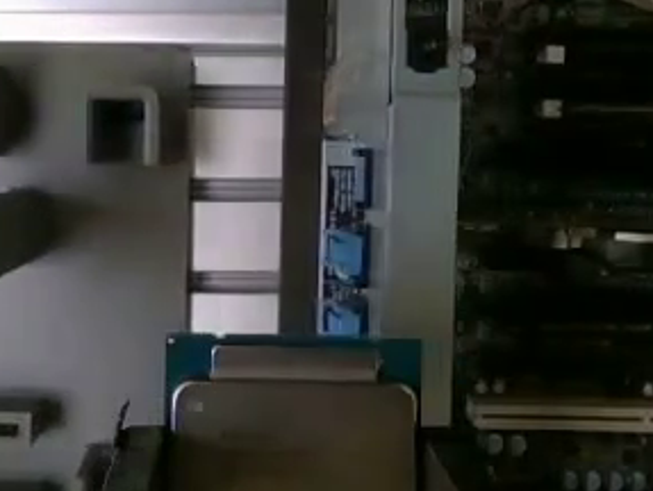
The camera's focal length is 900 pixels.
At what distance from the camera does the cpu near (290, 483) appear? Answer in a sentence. The camera sees the cpu near (290, 483) at a depth of 16.0 cm.
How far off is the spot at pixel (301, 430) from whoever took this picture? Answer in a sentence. The spot at pixel (301, 430) appears at a camera distance of 15.9 cm.
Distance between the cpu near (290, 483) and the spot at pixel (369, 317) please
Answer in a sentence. The distance separating the cpu near (290, 483) and the spot at pixel (369, 317) is roughly 7.8 cm.
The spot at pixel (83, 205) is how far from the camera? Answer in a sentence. Looking through the camera, the spot at pixel (83, 205) is about 36.8 cm away.
